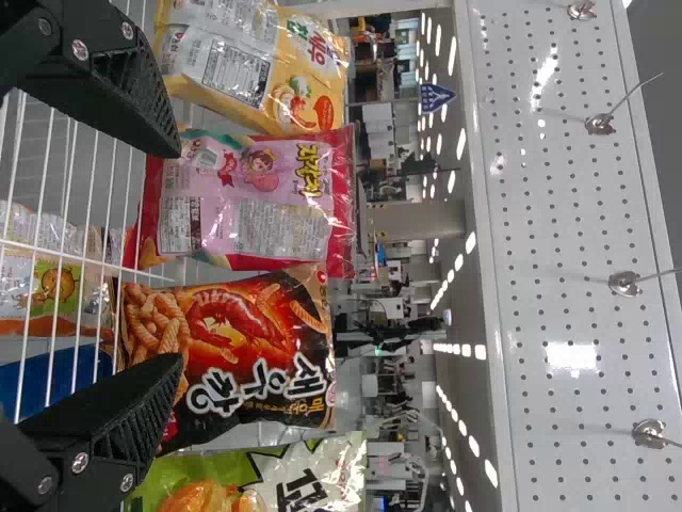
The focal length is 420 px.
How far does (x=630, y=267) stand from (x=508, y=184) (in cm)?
14.9

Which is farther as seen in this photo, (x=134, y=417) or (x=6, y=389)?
(x=6, y=389)

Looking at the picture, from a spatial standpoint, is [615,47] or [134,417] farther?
[615,47]

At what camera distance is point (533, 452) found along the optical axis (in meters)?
0.407

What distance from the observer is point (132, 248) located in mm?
427

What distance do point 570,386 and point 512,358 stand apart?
6.1 centimetres

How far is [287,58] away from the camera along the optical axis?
0.473 metres

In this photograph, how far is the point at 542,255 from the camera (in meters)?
0.442

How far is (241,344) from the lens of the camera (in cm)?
38.9

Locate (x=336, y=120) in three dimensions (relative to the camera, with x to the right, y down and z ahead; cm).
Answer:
(-1.2, -16.7, 52.3)

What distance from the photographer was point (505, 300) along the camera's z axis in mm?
436

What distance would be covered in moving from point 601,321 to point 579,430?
110 millimetres

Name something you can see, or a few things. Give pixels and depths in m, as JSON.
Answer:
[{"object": "black shrimp bag", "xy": [241, 351], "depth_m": 0.388}, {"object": "Jagalchi snack", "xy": [257, 203], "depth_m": 0.431}]

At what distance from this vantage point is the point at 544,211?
45.0 centimetres

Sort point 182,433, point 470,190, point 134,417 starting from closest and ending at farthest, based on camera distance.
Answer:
point 134,417
point 182,433
point 470,190

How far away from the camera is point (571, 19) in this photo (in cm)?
49.1

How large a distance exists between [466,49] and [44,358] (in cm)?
56.4

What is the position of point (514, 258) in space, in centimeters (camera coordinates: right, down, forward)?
(17.8, 0.5, 44.4)
